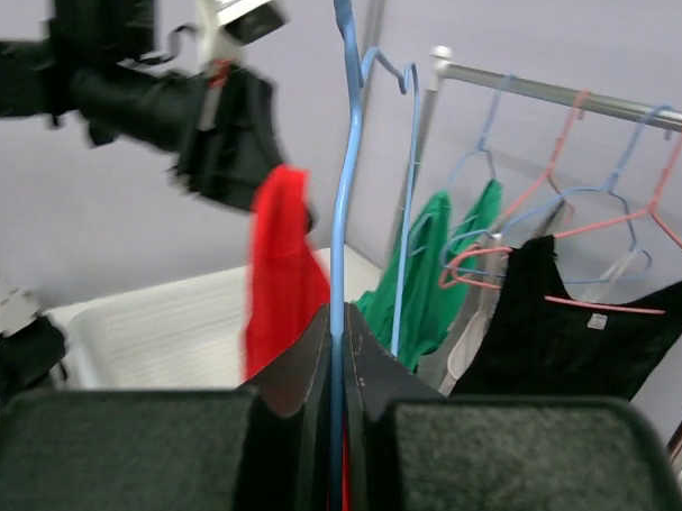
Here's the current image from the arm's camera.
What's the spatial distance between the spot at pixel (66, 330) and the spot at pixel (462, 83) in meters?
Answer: 0.814
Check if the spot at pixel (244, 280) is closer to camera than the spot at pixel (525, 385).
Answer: no
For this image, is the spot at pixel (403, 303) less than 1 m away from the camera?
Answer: yes
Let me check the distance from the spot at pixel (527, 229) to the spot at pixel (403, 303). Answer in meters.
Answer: 0.352
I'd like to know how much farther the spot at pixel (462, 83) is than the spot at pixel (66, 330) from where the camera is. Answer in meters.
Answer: 0.229
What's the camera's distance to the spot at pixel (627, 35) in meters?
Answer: 0.640
